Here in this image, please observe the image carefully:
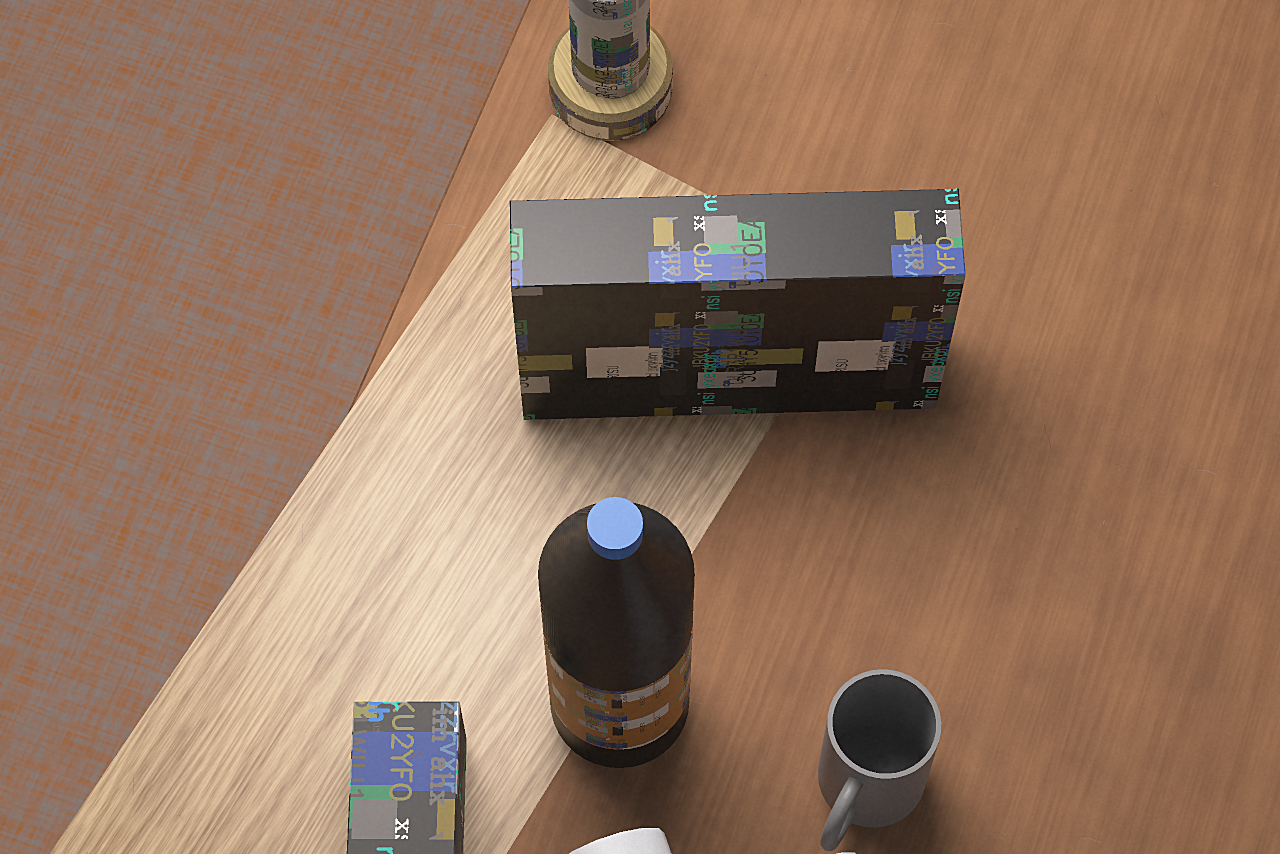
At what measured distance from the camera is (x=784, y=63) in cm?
206.9

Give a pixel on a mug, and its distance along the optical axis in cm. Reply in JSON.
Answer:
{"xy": [877, 741], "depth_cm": 187.3}

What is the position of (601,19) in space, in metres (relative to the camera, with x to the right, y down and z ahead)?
(-0.025, -0.262, 1.919)

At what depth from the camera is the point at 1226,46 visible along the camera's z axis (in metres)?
2.07

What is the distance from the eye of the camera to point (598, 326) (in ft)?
6.01

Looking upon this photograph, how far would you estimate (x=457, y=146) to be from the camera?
3.04 meters

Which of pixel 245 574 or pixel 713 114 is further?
pixel 713 114

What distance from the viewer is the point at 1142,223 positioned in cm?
202.0

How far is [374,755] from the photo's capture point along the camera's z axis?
1.79 m

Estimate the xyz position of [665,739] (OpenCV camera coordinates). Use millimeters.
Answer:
(16, 194, 1851)

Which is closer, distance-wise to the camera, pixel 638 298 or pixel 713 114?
pixel 638 298

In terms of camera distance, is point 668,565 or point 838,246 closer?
point 668,565

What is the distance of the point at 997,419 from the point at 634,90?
1.082 feet

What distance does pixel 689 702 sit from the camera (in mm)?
1888

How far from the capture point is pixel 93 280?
2982 mm

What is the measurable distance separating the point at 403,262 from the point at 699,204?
1.22 metres

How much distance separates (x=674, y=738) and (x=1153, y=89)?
22.62 inches

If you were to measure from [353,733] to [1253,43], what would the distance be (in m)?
0.80
